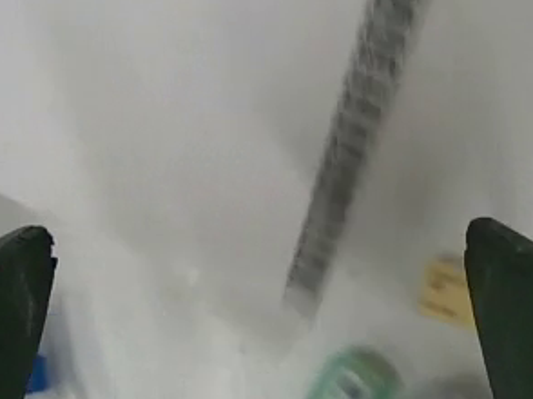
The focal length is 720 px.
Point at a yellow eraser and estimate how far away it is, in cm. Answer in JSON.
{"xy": [446, 300], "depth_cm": 28.5}
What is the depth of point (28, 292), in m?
0.135
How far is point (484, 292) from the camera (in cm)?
13.5
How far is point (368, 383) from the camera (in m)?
0.289
